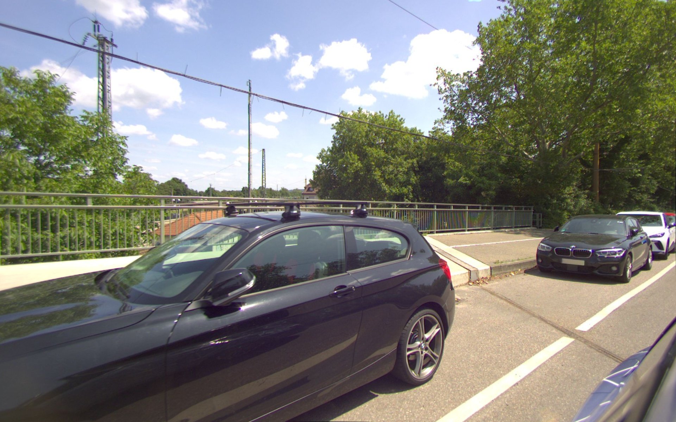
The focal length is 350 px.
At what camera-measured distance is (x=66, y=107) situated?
10.3 metres

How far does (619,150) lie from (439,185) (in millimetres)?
20764

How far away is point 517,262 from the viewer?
8.51m

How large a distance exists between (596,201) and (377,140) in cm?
2772

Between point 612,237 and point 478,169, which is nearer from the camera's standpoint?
point 612,237

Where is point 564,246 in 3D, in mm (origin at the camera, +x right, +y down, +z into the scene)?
(5240, 868, 7910)

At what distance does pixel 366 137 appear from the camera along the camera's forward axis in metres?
51.8

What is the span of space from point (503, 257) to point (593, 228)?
340cm

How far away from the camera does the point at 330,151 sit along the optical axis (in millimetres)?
52221

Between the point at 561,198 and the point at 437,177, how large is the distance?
965 centimetres

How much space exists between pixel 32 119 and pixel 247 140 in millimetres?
47334

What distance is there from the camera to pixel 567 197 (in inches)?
980

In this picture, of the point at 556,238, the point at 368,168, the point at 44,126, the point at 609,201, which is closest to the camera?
the point at 556,238

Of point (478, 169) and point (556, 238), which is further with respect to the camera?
point (478, 169)

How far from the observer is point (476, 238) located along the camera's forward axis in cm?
1322

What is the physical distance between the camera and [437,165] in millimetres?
24741

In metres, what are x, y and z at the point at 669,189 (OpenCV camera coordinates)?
(49.65, -2.57, 51.66)

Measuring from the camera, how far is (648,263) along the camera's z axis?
9146 millimetres

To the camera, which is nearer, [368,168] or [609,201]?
[609,201]

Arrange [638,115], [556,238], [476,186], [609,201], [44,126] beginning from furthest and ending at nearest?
1. [609,201]
2. [638,115]
3. [476,186]
4. [44,126]
5. [556,238]

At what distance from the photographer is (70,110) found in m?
9.60

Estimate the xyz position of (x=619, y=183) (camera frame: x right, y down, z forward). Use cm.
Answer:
(2604, -204, 3182)

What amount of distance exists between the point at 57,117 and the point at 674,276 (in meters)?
15.9
